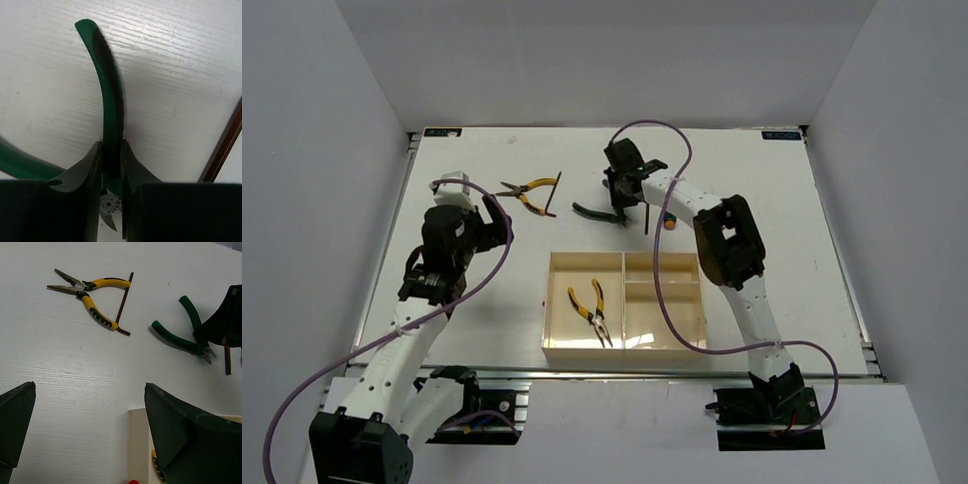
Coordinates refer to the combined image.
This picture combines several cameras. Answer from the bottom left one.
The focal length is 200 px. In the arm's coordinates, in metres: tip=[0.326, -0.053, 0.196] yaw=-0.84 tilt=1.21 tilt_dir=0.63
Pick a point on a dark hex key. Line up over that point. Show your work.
Dark hex key: at (123, 302)
Spot straight below the gripper: (62, 409)
Offset right in the picture ≈ 0.109 m
Offset up in the picture ≈ 0.213 m
Picture right, in the arm's axes = (cos(yaw), sin(yaw)) = (cos(-0.84), sin(-0.84)) = (0.667, -0.745)
Picture up, in the arm's axes = (-sin(yaw), cos(yaw)) = (0.745, 0.667)
Move = offset right × picture right + offset up × picture up = 0.109 × (0.667, -0.745) + 0.213 × (0.745, 0.667) = (0.231, 0.061) m
New position = tip + move = (0.326, -0.053) + (0.231, 0.061) = (0.557, 0.008) m
Length of the move = √(0.231² + 0.061²) = 0.239 m
Lined up already (within 0.02 m)? 0.239 ≥ 0.02, so no
